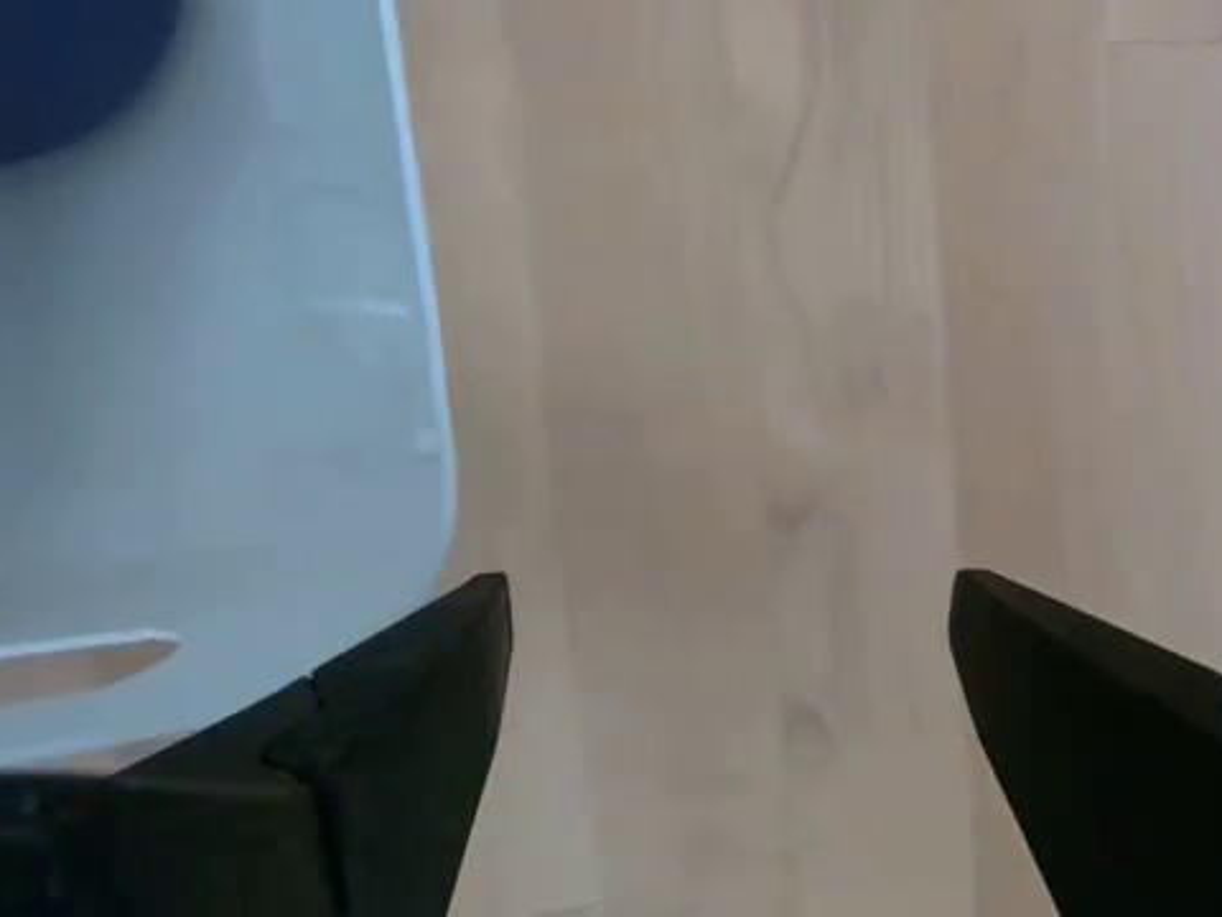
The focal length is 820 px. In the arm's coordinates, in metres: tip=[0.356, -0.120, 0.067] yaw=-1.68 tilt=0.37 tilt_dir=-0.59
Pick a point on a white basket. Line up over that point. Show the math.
White basket: at (161, 370)
Spot straight below the gripper: (634, 534)
Error right in the image ≈ -0.097 m
Error up in the image ≈ 0.035 m
Image right, in the arm's axes = (cos(yaw), sin(yaw)) = (cos(-1.68), sin(-1.68)) = (-0.109, -0.994)
Image up, in the arm's axes = (-sin(yaw), cos(yaw)) = (0.994, -0.109)
Move = error right * image right + error up * image up = -0.097 * (-0.109, -0.994) + 0.035 * (0.994, -0.109) = (0.045, 0.093) m
Target = tip + move = (0.356, -0.120) + (0.045, 0.093) = (0.401, -0.027) m
Length of the move = sqrt(0.045^2 + 0.093^2) = 0.103 m
Lined up before the move (within 0.02 m)? 0.103 >= 0.02, so no
